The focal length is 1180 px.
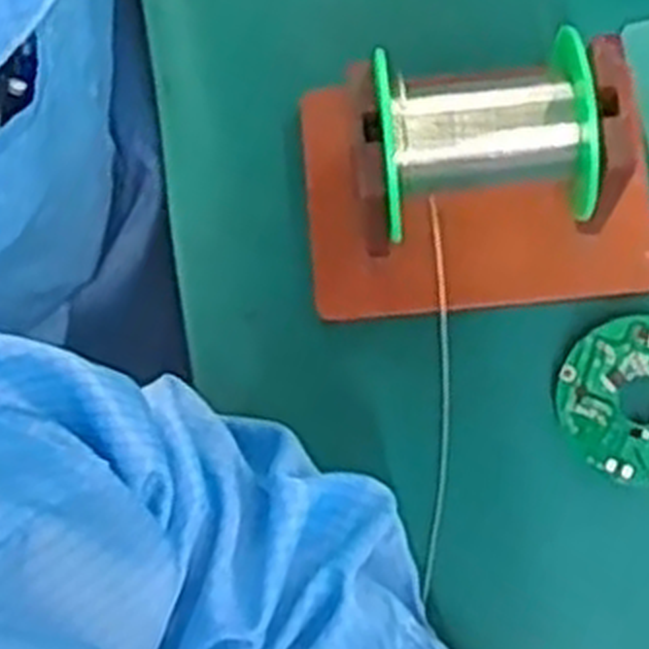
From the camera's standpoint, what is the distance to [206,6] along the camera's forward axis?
0.513 m

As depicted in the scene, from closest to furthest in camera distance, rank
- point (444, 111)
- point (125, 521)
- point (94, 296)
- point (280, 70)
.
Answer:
1. point (125, 521)
2. point (444, 111)
3. point (280, 70)
4. point (94, 296)

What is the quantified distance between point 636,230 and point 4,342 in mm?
251

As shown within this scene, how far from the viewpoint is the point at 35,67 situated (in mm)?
430

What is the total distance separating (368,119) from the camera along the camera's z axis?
0.410 m

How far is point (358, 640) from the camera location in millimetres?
395

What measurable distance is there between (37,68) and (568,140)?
19.2cm

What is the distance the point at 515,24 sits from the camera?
1.676 ft

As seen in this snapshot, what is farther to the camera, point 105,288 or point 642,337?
point 105,288

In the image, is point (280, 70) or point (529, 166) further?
point (280, 70)

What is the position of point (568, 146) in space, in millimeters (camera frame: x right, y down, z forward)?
(86, -63, 415)

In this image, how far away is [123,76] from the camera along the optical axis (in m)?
0.541

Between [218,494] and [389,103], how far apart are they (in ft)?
0.481

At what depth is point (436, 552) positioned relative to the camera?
464 mm

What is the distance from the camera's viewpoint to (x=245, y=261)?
0.492m

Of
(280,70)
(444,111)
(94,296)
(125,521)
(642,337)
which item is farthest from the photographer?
(94,296)

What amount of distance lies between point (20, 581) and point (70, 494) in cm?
4.5

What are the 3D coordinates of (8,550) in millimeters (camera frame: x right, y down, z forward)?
(-85, 61, 322)

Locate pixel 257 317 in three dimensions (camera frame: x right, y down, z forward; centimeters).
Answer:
(-2.8, -0.3, 48.9)

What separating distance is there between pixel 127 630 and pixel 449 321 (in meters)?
0.188

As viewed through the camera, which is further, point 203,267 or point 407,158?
point 203,267

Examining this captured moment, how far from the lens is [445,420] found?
470 millimetres

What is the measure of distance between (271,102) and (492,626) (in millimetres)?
236
